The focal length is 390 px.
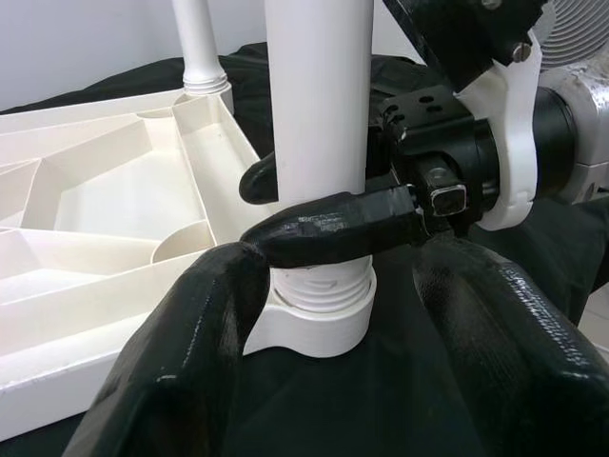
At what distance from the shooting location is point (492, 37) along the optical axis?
0.350ft

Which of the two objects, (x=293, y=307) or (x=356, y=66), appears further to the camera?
(x=293, y=307)

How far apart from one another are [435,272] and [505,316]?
23 millimetres

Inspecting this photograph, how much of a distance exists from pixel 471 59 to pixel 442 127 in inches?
0.90

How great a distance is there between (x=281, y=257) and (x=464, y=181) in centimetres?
6.6

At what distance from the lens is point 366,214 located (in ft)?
0.386

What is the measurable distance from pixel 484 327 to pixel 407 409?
11.0 centimetres

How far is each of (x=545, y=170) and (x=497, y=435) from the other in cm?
10.1

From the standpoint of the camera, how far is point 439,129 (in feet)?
0.429

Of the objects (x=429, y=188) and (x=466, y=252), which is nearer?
(x=466, y=252)

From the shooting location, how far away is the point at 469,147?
130mm

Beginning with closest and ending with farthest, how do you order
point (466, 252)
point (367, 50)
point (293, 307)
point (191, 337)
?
point (191, 337)
point (466, 252)
point (367, 50)
point (293, 307)

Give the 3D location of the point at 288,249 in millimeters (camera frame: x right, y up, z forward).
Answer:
(-6, -7, 117)

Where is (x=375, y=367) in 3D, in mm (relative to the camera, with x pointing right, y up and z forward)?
(30, -63, 175)

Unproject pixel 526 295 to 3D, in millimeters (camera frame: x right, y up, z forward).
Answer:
(35, -11, 63)

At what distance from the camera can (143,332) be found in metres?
0.062

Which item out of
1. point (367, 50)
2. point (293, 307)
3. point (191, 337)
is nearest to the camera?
point (191, 337)

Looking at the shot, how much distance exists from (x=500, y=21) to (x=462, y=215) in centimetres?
6.2

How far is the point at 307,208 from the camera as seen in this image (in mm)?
119

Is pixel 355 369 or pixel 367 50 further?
pixel 355 369

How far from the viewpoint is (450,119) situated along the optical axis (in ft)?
0.434

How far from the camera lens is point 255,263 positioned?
8.9cm

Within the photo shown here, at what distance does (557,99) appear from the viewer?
12.9 centimetres
